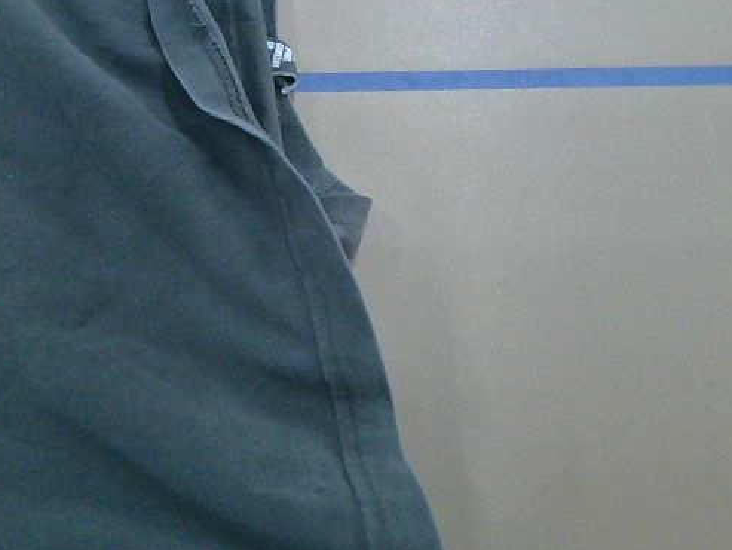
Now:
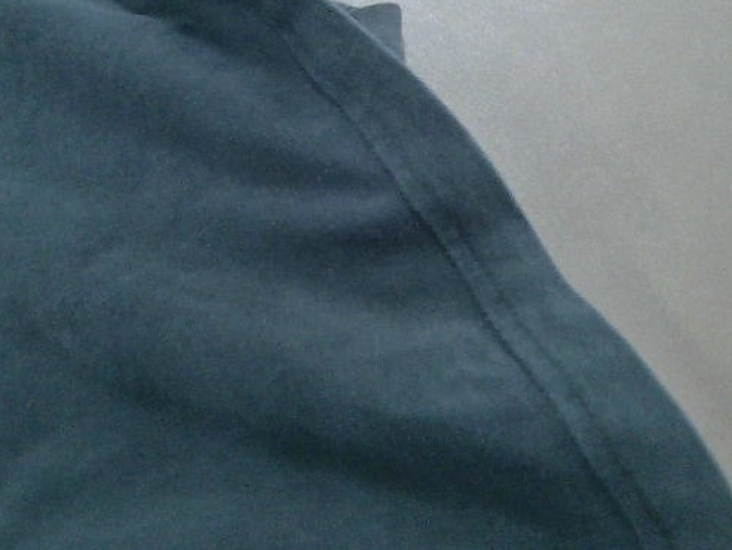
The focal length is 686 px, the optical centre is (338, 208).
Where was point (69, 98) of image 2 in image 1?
[110, 180]
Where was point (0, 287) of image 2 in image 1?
[13, 306]
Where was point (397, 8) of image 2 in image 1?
[369, 202]
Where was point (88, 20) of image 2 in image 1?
[145, 126]
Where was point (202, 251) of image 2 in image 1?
[168, 336]
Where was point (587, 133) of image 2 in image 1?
[462, 344]
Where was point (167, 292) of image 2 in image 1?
[133, 356]
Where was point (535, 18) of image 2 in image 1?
[462, 244]
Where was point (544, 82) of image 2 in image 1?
[449, 295]
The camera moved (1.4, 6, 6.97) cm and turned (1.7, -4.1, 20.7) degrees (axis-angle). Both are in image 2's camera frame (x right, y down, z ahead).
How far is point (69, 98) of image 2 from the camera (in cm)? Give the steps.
In image 1: (110, 180)
Lens distortion: small
Without the rotation = (110, 180) rotated by (-1.7, 4.1, -20.7) degrees = (170, 272)
Disparity in y = 272 - 98 = 174 px
Pixels from centre = 272 - 208 = 64 px
Depth = (focal length * move down - pixels from centre * move ahead) / disparity = (686 * 6 - 64 * 6.97) / 174 = (4116 - 446.08) / 174 = 3669.92 / 174 = 21.1 cm
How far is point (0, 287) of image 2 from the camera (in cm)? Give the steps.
In image 1: (13, 306)
Lens distortion: small
Without the rotation = (13, 306) rotated by (-1.7, 4.1, -20.7) degrees = (126, 421)
Disparity in y = 421 - 287 = 134 px
Pixels from centre = 421 - 208 = 213 px
Depth = (focal length * move down - pixels from centre * move ahead) / disparity = (686 * 6 - 213 * 6.97) / 134 = (4116 - 1484.61) / 134 = 2631.39 / 134 = 19.6 cm
